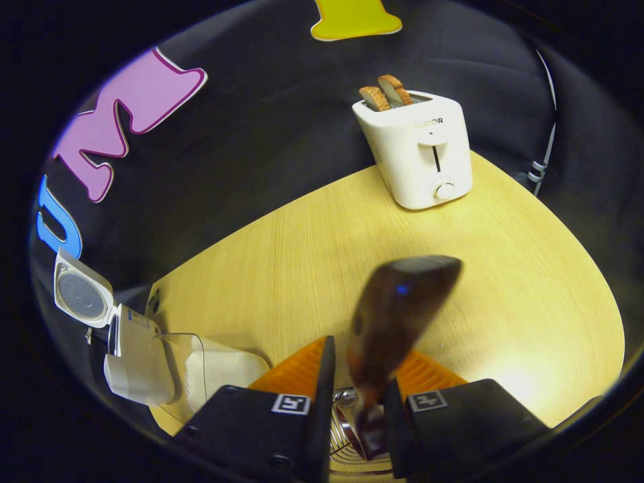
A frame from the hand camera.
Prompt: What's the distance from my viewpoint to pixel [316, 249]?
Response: roughly 350 millimeters

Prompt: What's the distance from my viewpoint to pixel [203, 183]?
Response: roughly 368 millimeters

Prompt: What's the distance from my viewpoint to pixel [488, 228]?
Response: roughly 219 millimeters

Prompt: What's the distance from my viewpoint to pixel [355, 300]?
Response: roughly 257 millimeters

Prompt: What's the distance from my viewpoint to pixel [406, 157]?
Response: roughly 219 millimeters

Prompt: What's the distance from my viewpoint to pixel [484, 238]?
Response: roughly 214 millimeters

